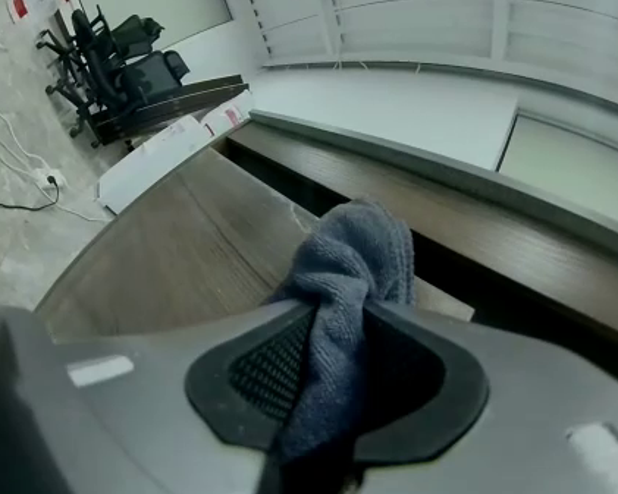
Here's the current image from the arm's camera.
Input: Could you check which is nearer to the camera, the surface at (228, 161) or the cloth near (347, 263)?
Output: The cloth near (347, 263)
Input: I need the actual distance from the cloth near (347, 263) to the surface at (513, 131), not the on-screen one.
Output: 170 centimeters
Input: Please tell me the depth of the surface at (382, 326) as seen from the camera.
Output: 9 centimeters
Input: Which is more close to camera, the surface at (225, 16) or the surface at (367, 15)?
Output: The surface at (367, 15)
